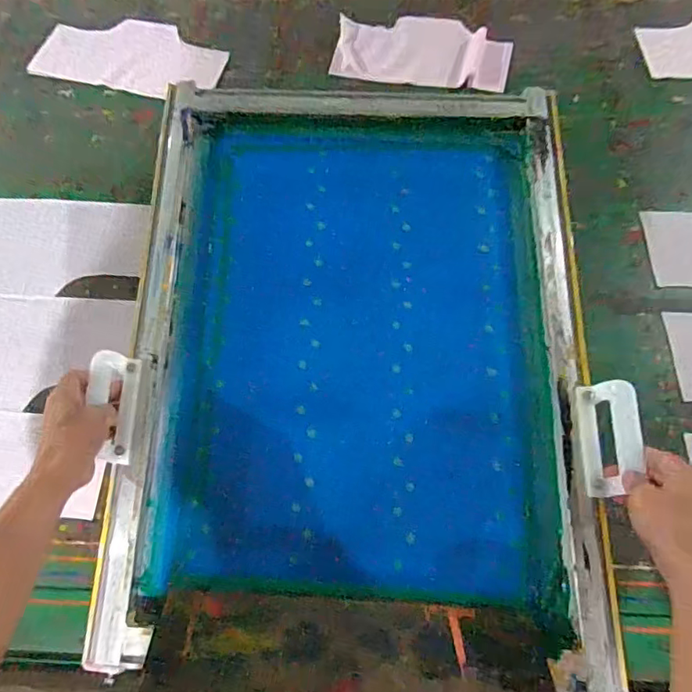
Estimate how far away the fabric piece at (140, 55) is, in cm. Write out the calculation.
Edge pixels: (46, 39), (222, 73)
True size ≈ 31.0 cm
Apparent size = √((222 − 46)² + (73 − 39)²) = 179 px
Focal length ≈ 530 px
Distance = focal length × true size ÷ apparent size = 530 × 31.0 ÷ 179 = 91.8 cm
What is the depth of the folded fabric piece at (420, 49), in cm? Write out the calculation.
Edge pixels: (336, 44), (510, 59)
True size ≈ 29.3 cm
Apparent size = √((510 − 336)² + (59 − 44)²) = 175 px
Distance = focal length × true size ÷ apparent size = 530 × 29.3 ÷ 175 = 88.7 cm
